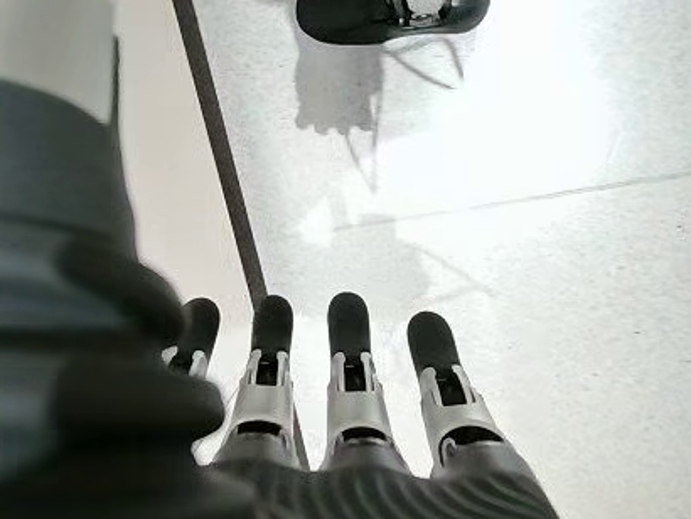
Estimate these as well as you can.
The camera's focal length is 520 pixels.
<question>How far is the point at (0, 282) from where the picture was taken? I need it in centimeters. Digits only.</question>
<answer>5</answer>
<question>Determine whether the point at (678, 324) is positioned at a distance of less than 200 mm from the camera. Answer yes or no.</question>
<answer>No.</answer>
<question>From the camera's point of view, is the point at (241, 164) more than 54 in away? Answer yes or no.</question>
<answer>No.</answer>
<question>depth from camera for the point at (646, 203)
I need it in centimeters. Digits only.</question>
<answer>56</answer>
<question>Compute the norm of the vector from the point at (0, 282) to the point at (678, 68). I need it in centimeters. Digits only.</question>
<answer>60</answer>
